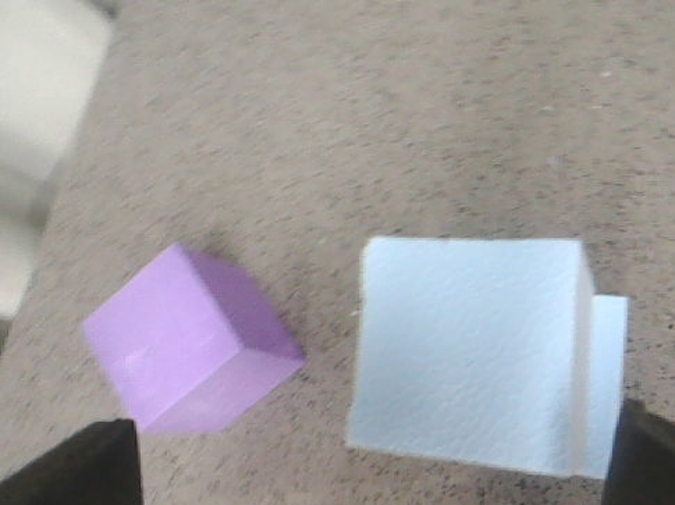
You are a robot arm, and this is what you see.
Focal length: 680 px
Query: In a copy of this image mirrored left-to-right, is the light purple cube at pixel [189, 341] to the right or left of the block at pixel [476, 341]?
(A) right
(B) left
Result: A
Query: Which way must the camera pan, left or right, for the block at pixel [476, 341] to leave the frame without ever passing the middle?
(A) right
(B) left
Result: B
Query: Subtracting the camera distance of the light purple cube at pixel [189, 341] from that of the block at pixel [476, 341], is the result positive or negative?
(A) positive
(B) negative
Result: B
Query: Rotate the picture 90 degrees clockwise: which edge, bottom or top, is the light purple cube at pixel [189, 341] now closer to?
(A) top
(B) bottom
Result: A
